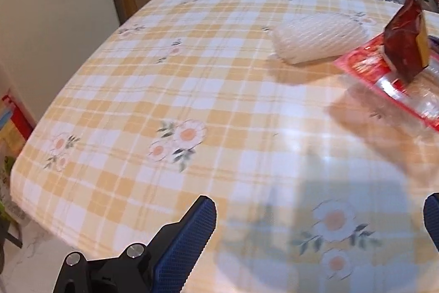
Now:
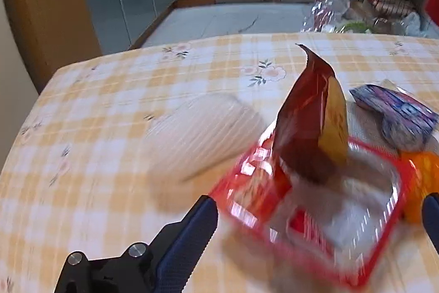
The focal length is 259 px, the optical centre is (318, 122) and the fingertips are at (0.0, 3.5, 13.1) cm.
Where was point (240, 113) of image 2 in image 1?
[353, 27]
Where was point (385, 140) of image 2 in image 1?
out of view
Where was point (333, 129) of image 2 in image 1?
[424, 38]
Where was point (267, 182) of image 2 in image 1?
[375, 63]
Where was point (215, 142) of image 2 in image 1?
[331, 42]
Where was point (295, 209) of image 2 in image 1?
[395, 80]
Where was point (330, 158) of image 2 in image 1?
[420, 54]
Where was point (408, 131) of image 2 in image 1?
out of view
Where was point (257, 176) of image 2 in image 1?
[369, 59]
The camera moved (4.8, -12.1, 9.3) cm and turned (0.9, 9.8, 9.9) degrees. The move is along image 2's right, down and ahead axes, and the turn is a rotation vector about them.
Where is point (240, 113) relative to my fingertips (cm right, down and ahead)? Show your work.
Same point in image 1: (353, 27)
Lens distortion: too large to triangulate
Depth ≈ 25.5 cm
Right of the camera ≈ -7.9 cm
Down from the camera ≈ -0.9 cm
From the fingertips = (right, down, depth) − fingertips = (-7.9, -0.9, 25.5) − (0.0, 3.5, 13.1) = (-7.9, -4.4, 12.4) cm
If I closed now, would that point be between the fingertips? no
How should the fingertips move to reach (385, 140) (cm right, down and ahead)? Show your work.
Same point in image 1: out of view, so can't triangulate
Depth ≈ 28.1 cm
Right of the camera ≈ 7.5 cm
Down from the camera ≈ 2.0 cm
From the fingertips = (right, down, depth) − fingertips = (7.5, 2.0, 28.1) − (0.0, 3.5, 13.1) = (7.5, -1.5, 15.0) cm
If I closed now, would that point be between the fingertips? no
